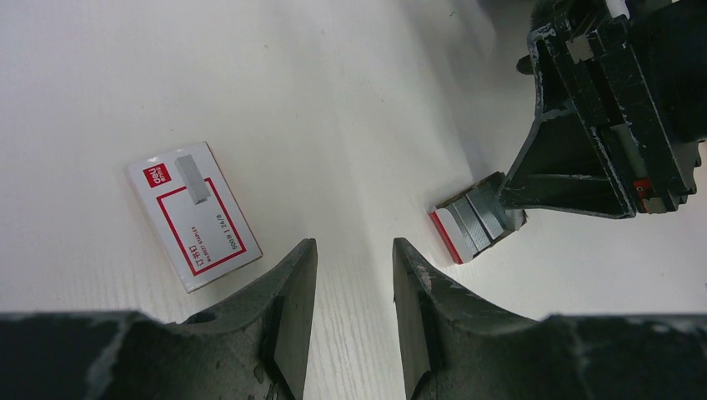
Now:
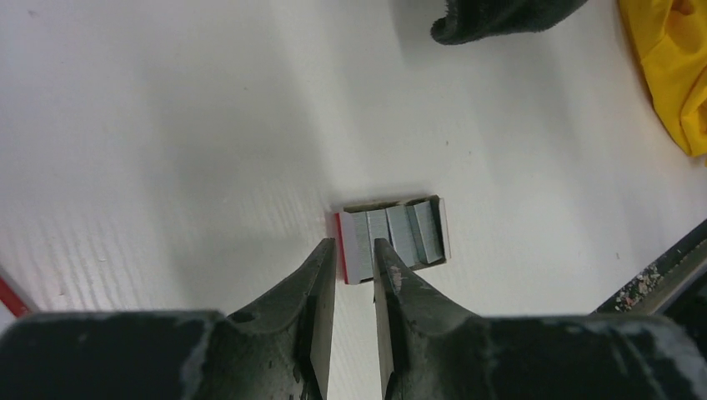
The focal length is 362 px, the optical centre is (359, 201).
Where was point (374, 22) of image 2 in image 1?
[469, 66]
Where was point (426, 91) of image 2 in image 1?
[509, 117]
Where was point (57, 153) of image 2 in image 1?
[269, 126]
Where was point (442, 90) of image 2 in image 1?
[522, 118]
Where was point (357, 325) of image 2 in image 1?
hidden
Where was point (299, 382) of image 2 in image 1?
on the gripper
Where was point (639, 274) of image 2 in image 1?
out of view
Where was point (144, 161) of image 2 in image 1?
[317, 138]
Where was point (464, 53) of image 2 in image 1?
hidden
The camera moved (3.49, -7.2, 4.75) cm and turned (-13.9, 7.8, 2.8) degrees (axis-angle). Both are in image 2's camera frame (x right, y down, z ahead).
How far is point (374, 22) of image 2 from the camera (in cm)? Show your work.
Match in image 1: (469, 66)
Lens distortion: small
Without the rotation = (469, 66) rotated by (13.9, -7.8, -2.8) degrees = (418, -45)
Disparity in y = -45 − 22 = -67 px
Pixels from centre = -45 − 201 = -246 px
Depth = (focal length × move down − pixels from centre × move ahead) ÷ disparity = (362 × (-7.2) − (-246) × 4.75) ÷ (-67) = (-2606.4 − (-1168.5)) ÷ (-67) = -1437.9 ÷ (-67) = 21.5 cm
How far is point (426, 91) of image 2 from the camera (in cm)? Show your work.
Match in image 1: (509, 117)
Lens distortion: small
Without the rotation = (509, 117) rotated by (13.9, -7.8, -2.8) degrees = (458, 17)
Disparity in y = 17 − 91 = -74 px
Pixels from centre = 17 − 201 = -184 px
Depth = (focal length × move down − pixels from centre × move ahead) ÷ disparity = (362 × (-7.2) − (-184) × 4.75) ÷ (-74) = (-2606.4 − (-874)) ÷ (-74) = -1732.4 ÷ (-74) = 23.4 cm
